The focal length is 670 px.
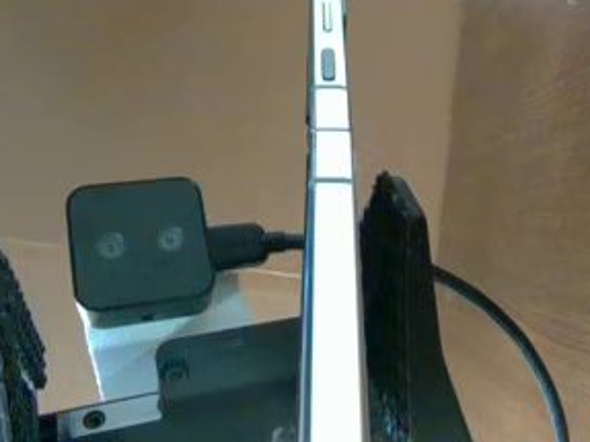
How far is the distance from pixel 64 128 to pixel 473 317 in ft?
1.854

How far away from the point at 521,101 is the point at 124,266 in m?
0.483

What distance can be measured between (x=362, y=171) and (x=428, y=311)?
753 millimetres

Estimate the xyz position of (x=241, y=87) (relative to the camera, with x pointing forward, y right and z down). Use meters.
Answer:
(0.878, -0.067, -0.174)

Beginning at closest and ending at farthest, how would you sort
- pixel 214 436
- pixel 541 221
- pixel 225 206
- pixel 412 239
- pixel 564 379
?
pixel 412 239, pixel 214 436, pixel 564 379, pixel 541 221, pixel 225 206

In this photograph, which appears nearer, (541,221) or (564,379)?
(564,379)

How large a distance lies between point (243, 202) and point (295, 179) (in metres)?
0.073

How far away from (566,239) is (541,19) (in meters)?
0.218

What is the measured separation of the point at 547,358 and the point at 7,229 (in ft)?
2.264

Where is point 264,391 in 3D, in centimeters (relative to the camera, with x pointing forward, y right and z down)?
(18.1, -0.8, 4.6)

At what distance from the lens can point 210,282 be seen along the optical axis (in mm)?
206

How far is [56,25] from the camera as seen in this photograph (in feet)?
2.905

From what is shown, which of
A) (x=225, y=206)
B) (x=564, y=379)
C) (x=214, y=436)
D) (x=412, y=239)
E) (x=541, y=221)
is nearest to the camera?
(x=412, y=239)

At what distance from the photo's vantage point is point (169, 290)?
0.202 metres

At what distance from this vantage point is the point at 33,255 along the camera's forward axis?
875mm

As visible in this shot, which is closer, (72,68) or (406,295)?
(406,295)

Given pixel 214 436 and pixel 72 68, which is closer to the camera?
pixel 214 436

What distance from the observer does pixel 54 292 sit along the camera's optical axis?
0.873m

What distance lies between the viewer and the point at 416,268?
5.13 inches

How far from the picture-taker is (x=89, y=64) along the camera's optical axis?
2.894 ft

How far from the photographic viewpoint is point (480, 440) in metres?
0.588

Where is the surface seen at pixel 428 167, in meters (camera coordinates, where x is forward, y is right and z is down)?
(0.878, 0.179, -0.071)

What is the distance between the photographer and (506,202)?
59.9 centimetres
